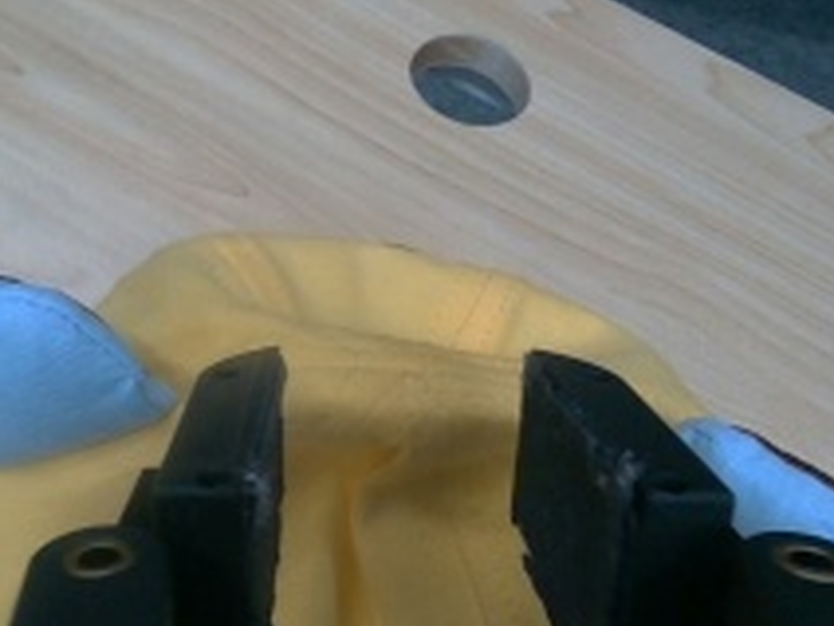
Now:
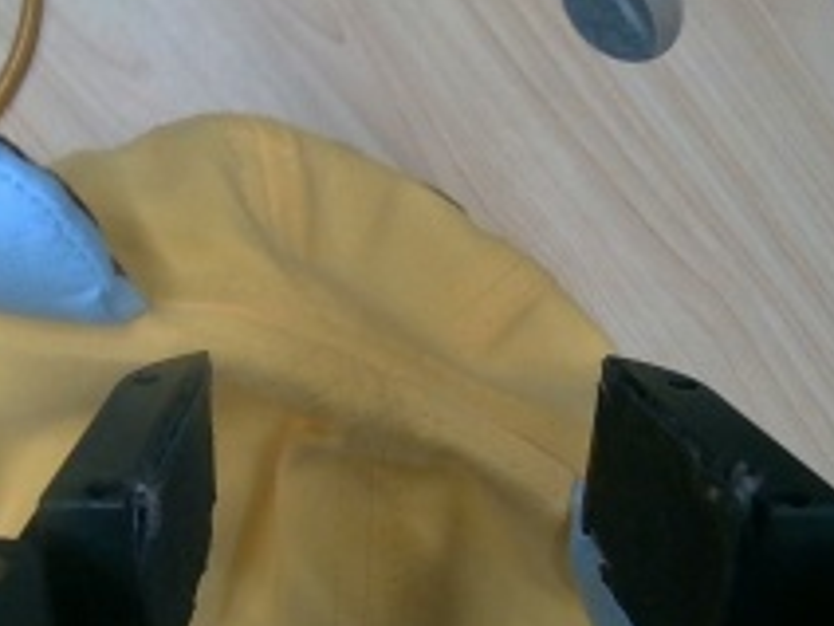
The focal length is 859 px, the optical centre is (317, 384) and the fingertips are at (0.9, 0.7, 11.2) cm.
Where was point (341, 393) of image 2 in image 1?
[390, 400]
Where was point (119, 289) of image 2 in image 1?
[150, 380]
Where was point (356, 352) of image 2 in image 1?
[387, 364]
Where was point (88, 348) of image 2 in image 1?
[138, 457]
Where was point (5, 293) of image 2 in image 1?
[46, 416]
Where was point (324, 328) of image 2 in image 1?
[349, 355]
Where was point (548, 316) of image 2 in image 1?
[538, 309]
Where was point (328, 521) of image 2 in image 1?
[424, 566]
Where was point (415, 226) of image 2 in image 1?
[383, 274]
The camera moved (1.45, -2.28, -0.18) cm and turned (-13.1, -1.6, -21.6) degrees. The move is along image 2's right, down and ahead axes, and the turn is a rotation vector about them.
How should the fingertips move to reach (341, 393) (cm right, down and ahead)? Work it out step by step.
Same point in image 1: (390, 400)
Lens distortion: small
Without the rotation = (390, 400) rotated by (13.1, 1.6, 21.6) degrees = (441, 237)
Disparity in y = 237 − 393 = -156 px
Pixels from centre = 237 − 384 = -147 px
Depth = (focal length × move down − pixels from centre × move ahead) ÷ disparity = (859 × (-2.28) − (-147) × (-0.18)) ÷ (-156) = (-1958.52 − 26.46) ÷ (-156) = -1984.98 ÷ (-156) = 12.7 cm
Right of the camera = (x − centre x) × depth ÷ focal length = (341 − 317) × 12.7 ÷ 859 = 0.4 cm
Down from the camera = (y − centre y) × depth ÷ focal length = (393 − 384) × 12.7 ÷ 859 = 0.1 cm
From the fingertips = (right, down, depth) − fingertips = (0.4, 0.1, 12.7) − (0.9, 0.7, 11.2) = (-0.5, -0.6, 1.5) cm
Between the fingers? no
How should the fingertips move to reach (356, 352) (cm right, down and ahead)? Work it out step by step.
Same point in image 1: (387, 364)
Lens distortion: small
Without the rotation = (387, 364) rotated by (13.1, 1.6, 21.6) degrees = (453, 201)
Disparity in y = 201 − 352 = -151 px
Pixels from centre = 201 − 384 = -183 px
Depth = (focal length × move down − pixels from centre × move ahead) ÷ disparity = (859 × (-2.28) − (-183) × (-0.18)) ÷ (-151) = (-1958.52 − 32.94) ÷ (-151) = -1991.46 ÷ (-151) = 13.2 cm
Right of the camera = (x − centre x) × depth ÷ focal length = (356 − 317) × 13.2 ÷ 859 = 0.6 cm
Down from the camera = (y − centre y) × depth ÷ focal length = (352 − 384) × 13.2 ÷ 859 = -0.5 cm
From the fingertips = (right, down, depth) − fingertips = (0.6, -0.5, 13.2) − (0.9, 0.7, 11.2) = (-0.3, -1.2, 2.0) cm
Between the fingers? no
